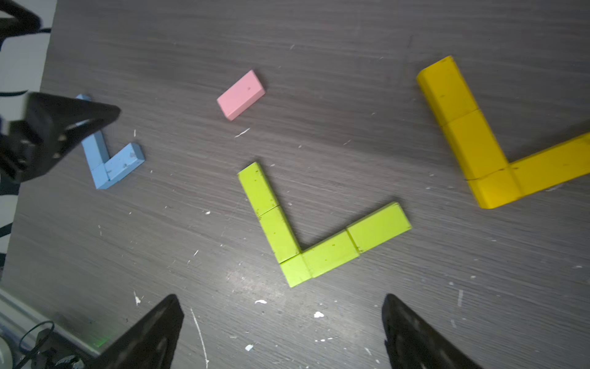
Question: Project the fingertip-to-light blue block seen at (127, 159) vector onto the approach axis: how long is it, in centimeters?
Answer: Still 23.9 centimeters.

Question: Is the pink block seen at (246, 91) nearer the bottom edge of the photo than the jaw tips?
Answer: No.

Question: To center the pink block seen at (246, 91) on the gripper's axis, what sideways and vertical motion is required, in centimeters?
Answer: I'd say 5.4 centimeters left and 7.0 centimeters up.

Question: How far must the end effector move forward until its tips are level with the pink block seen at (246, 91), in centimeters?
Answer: I'd say 23.0 centimeters.

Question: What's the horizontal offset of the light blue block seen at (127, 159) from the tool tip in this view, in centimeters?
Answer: Maybe 24.8 centimeters left.

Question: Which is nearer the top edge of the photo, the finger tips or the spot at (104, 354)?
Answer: The finger tips are nearer the top of the photo than the spot at (104, 354).

